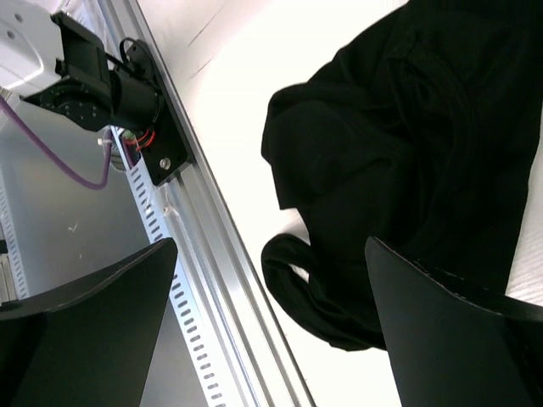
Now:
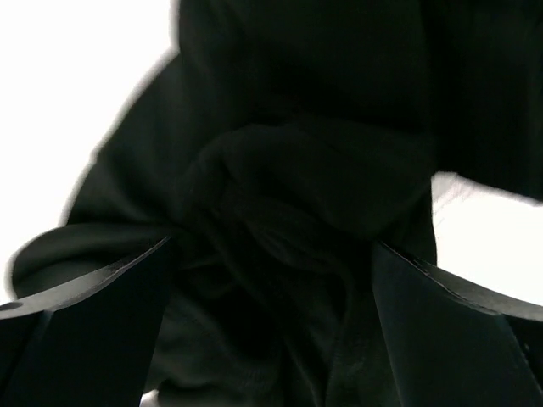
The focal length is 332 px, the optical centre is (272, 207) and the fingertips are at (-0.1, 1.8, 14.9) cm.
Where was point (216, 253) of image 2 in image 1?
[392, 99]
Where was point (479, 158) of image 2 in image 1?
out of view
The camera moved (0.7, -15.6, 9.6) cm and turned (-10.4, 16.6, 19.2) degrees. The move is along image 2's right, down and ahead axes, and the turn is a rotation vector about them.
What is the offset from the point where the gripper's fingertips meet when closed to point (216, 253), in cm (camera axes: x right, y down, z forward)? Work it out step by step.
Match in image 1: (392, 99)
Lens distortion: small
Without the rotation = (392, 99) rotated by (10.4, -16.6, -19.2) degrees = (245, 15)
Parallax in y = 15 - 253 = -238 px
Pixels from centre = 15 - 207 = -192 px
Depth = (focal length · move down - pixels from centre · move ahead) / parallax = (332 · (-15.6) - (-192) · 9.6) / (-238) = (-5179.2 - (-1843.2)) / (-238) = -3336 / (-238) = 14.0 cm
Right of the camera = (x - centre x) · depth / focal length = (216 - 272) · 14.0 / 332 = -2.4 cm
Down from the camera = (y - centre y) · depth / focal length = (253 - 207) · 14.0 / 332 = 1.9 cm
From the fingertips = (right, down, depth) - fingertips = (-2.4, 1.9, 14.0) - (-0.1, 1.8, 14.9) = (-2.3, 0.1, -0.9) cm
Would the fingertips close on that exact spot? maybe
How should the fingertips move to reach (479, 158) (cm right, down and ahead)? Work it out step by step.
Match in image 1: out of view, so can't triangulate
Depth by eye ≈ 13.6 cm
Right of the camera = (x - centre x) · depth / focal length = (479 - 272) · 13.6 / 332 = 8.5 cm
Down from the camera = (y - centre y) · depth / focal length = (158 - 207) · 13.6 / 332 = -2.0 cm
From the fingertips = (right, down, depth) - fingertips = (8.5, -2.0, 13.6) - (-0.1, 1.8, 14.9) = (8.6, -3.8, -1.3) cm
Would the fingertips close on that exact spot? no
